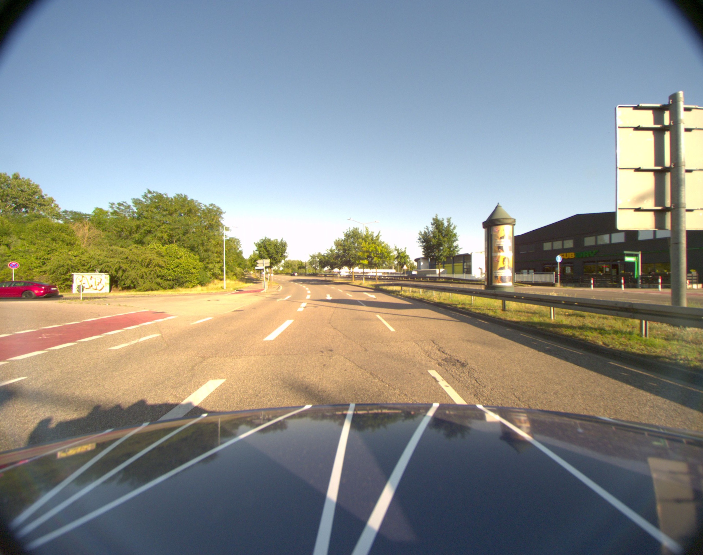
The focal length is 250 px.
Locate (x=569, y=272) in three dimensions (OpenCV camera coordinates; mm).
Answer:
(26636, -955, 30383)

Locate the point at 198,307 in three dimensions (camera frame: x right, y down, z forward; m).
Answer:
(-8.72, 1.58, 13.99)

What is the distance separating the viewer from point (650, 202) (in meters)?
5.97

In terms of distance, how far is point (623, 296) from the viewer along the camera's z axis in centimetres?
1450

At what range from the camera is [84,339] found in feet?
23.5

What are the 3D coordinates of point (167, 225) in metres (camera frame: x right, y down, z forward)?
(-28.24, -8.37, 37.61)

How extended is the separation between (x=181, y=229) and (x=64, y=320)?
30.3 meters

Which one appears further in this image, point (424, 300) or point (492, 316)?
point (424, 300)

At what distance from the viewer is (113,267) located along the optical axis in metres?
25.8

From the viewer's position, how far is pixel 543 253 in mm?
33208

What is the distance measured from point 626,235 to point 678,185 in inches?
58.4

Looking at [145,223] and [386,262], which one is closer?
[386,262]

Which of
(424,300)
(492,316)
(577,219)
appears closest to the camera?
(492,316)

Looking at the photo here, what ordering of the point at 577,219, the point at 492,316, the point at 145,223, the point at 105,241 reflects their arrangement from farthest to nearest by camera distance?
the point at 105,241 → the point at 145,223 → the point at 577,219 → the point at 492,316

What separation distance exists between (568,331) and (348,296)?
14.9 meters

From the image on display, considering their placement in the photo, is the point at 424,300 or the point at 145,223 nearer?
the point at 424,300

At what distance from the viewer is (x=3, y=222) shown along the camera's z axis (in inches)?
1196

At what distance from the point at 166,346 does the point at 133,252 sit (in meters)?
30.0

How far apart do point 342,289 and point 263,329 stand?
19315mm

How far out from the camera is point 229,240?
43295 millimetres

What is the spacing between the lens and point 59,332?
316 inches

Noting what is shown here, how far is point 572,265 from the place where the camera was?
98.8 feet

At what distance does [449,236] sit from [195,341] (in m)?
35.9
